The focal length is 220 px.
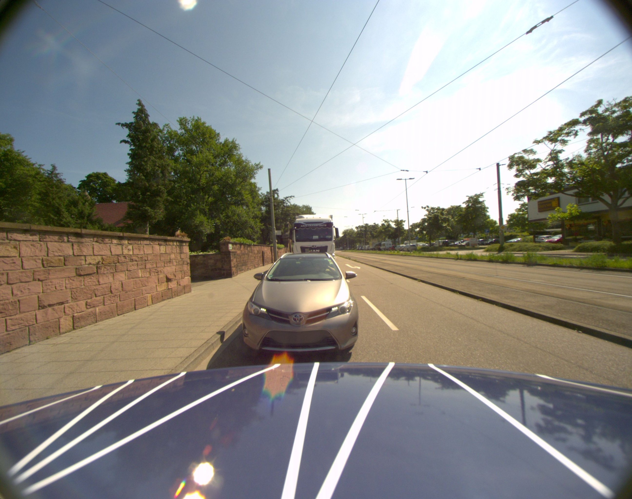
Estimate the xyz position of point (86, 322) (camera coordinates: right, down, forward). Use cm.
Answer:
(-461, 140, 444)

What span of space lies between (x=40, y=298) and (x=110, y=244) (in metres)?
1.63

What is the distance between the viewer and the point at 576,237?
2628 centimetres

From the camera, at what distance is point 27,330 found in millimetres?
3550

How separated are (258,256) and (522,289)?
1650cm

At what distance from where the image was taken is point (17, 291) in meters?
3.46

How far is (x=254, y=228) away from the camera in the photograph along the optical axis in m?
32.8

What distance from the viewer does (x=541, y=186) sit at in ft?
56.8

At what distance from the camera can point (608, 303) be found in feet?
17.1

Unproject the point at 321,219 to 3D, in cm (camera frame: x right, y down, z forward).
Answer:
(29, -201, 1365)

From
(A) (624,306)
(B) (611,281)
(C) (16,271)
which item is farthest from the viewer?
(B) (611,281)

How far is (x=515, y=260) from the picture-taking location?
13064mm

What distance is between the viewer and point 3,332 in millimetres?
3282

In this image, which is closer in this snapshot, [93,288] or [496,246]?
[93,288]

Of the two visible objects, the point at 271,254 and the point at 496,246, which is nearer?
the point at 271,254

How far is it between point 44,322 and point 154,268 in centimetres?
271

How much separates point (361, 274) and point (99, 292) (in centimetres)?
1160

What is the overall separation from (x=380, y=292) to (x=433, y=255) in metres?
16.6

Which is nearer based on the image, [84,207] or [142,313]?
[142,313]

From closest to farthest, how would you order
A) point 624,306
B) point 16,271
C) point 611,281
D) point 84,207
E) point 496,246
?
point 16,271 → point 624,306 → point 611,281 → point 84,207 → point 496,246

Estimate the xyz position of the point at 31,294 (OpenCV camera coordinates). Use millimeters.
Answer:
(-4683, 699, 3636)

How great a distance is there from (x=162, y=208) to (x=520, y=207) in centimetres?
6594

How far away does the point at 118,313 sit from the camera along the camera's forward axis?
5179mm
